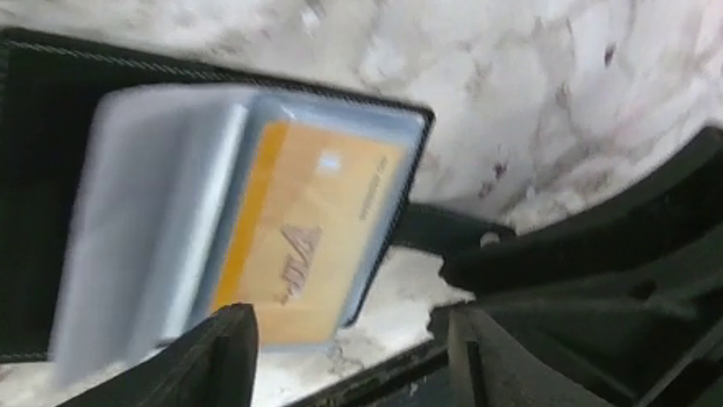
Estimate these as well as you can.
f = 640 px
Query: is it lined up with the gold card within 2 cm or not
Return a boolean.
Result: false
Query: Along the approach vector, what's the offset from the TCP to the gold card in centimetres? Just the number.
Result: 7.1
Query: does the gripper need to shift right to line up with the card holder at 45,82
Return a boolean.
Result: false
